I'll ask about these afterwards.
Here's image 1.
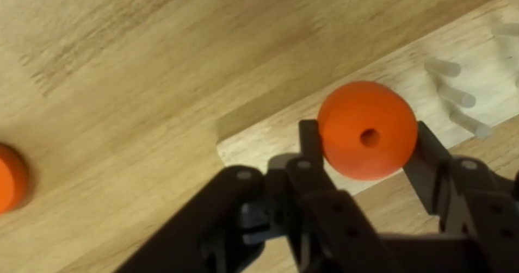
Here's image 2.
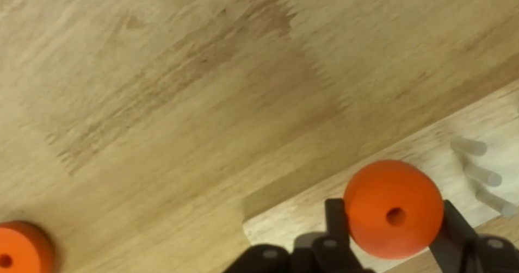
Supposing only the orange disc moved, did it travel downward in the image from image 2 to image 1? no
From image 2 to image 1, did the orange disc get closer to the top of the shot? yes
